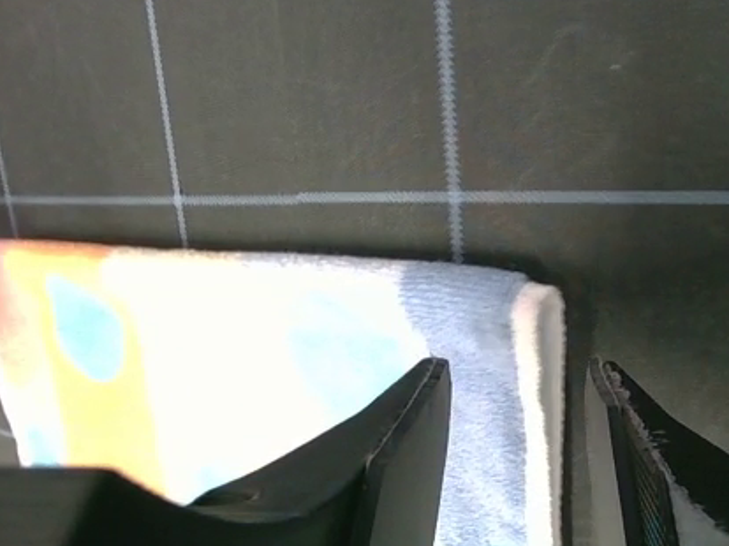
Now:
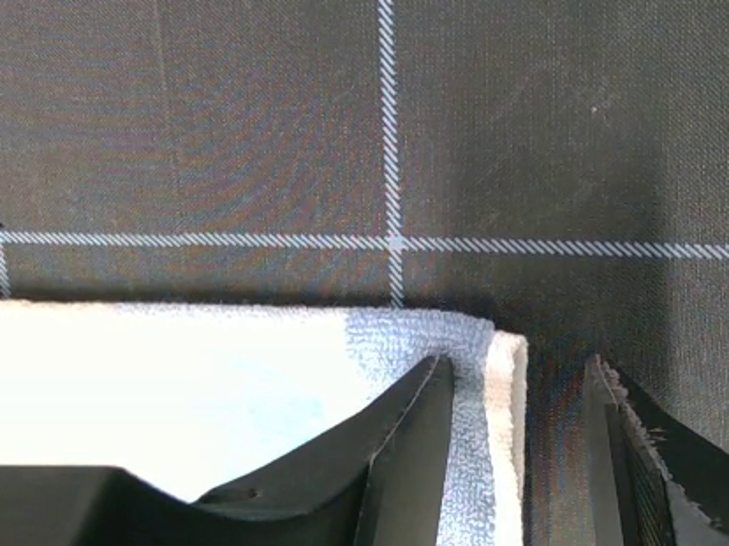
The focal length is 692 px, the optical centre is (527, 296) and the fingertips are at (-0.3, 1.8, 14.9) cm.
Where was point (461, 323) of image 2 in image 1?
[493, 278]
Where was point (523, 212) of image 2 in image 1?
[558, 165]
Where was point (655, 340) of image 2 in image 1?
[679, 284]
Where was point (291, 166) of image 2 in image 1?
[374, 133]
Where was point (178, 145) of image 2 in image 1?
[294, 119]
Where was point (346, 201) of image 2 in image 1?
[416, 162]
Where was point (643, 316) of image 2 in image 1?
[668, 260]
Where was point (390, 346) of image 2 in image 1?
[433, 299]
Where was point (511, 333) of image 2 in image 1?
[541, 284]
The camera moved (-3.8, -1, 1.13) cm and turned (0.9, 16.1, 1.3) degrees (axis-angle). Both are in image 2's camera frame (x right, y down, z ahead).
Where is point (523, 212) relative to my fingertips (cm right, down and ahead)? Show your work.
Match in image 1: (558, 165)
Lens distortion: small
Corrected for the turn = (558, 165) rotated by (-0.9, -16.1, -1.3) degrees = (358, 174)
Shift in x = 358 - 523 = -165 px
Pixels from centre = 358 - 527 = -169 px
Depth = (focal length · move right - pixels from centre · move ahead) / shift = (692 · (-3.8) - (-169) · 1.13) / (-165) = (-2629.6 - (-190.97)) / (-165) = -2438.63 / (-165) = 14.8 cm
Right of the camera = (x - centre x) · depth / focal length = (523 - 527) · 14.8 / 692 = -0.1 cm
Down from the camera = (y - centre y) · depth / focal length = (212 - 296) · 14.8 / 692 = -1.8 cm
Offset = (right, down, depth) - fingertips = (-0.1, -1.8, 14.8) - (-0.3, 1.8, 14.9) = (0.2, -3.6, -0.1) cm
Between the fingers? no
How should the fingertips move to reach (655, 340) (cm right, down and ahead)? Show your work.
Match in image 1: (679, 284)
Lens distortion: small
Corrected for the turn = (679, 284) rotated by (-0.9, -16.1, -1.3) degrees = (482, 294)
Shift in x = 482 - 655 = -173 px
Pixels from centre = 482 - 527 = -45 px
Depth = (focal length · move right - pixels from centre · move ahead) / shift = (692 · (-3.8) - (-45) · 1.13) / (-173) = (-2629.6 - (-50.85)) / (-173) = -2578.75 / (-173) = 14.9 cm
Right of the camera = (x - centre x) · depth / focal length = (655 - 527) · 14.9 / 692 = 2.8 cm
Down from the camera = (y - centre y) · depth / focal length = (340 - 296) · 14.9 / 692 = 0.9 cm
Offset = (right, down, depth) - fingertips = (2.8, 0.9, 14.9) - (-0.3, 1.8, 14.9) = (3.1, -0.9, 0.0) cm
Between the fingers? maybe
